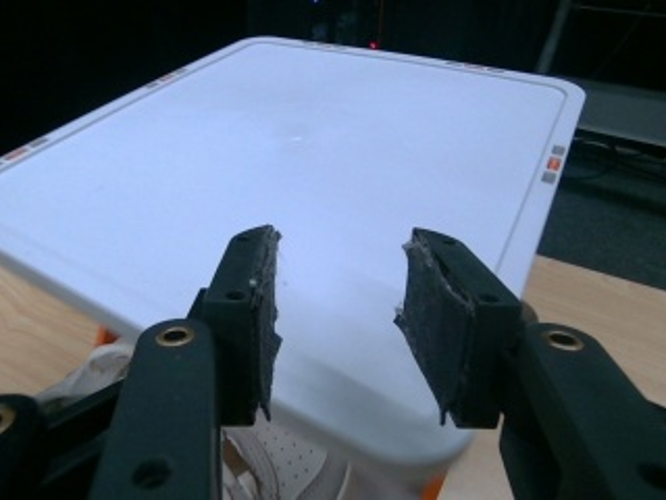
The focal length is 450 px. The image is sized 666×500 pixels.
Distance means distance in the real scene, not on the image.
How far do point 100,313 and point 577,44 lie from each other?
1807 mm

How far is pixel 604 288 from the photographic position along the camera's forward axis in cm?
38.4

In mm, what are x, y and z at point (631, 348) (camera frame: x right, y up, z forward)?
(215, -71, 338)

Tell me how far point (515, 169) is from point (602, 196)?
1578mm

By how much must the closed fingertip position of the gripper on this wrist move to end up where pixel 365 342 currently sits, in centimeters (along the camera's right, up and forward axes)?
(0.8, -2.1, 3.3)

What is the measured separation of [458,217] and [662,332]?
26.1 cm

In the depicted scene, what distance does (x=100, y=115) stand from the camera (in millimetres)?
258

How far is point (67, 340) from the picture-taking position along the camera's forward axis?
34.0 centimetres

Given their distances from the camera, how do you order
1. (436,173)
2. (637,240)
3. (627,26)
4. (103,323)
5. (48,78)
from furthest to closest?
(627,26)
(637,240)
(48,78)
(436,173)
(103,323)

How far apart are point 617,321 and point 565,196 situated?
134.9 centimetres

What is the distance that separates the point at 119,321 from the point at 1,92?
3.153 ft

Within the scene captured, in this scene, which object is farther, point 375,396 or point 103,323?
point 103,323

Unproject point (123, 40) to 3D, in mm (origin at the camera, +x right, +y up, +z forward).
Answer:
(-504, 504, 1053)

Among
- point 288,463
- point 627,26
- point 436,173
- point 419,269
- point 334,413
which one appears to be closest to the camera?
point 419,269

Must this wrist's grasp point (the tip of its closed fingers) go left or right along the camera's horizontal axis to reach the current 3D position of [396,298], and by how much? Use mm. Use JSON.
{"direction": "right", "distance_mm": 20}

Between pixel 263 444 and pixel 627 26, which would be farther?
pixel 627 26

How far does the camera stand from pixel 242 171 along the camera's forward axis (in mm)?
216

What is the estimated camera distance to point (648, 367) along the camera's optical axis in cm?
32.7

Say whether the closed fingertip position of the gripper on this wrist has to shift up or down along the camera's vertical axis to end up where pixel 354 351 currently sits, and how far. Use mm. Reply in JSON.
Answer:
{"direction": "down", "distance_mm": 23}

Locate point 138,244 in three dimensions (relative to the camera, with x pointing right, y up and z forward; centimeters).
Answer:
(-7.7, 0.2, 17.5)

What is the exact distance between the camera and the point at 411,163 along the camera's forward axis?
0.22 metres

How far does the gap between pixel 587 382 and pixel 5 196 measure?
231 mm

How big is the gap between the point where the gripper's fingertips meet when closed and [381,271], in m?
0.06

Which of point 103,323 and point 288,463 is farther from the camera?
point 288,463

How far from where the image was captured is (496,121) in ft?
0.83

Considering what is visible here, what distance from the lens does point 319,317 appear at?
0.15 meters

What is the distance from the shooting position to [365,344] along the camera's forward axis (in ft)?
0.47
